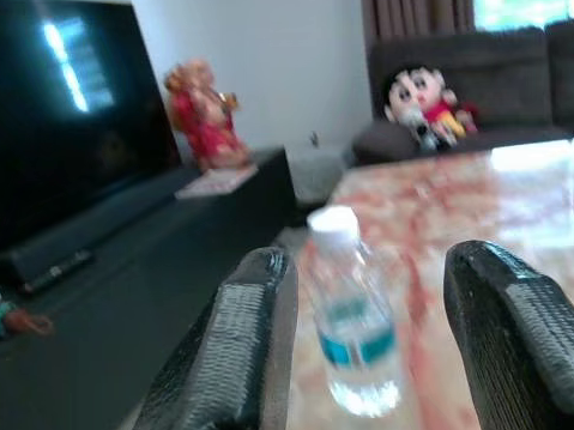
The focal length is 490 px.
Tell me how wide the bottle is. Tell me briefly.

Probably around 49 millimeters.

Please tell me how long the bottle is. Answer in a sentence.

I'd say 146 millimeters.

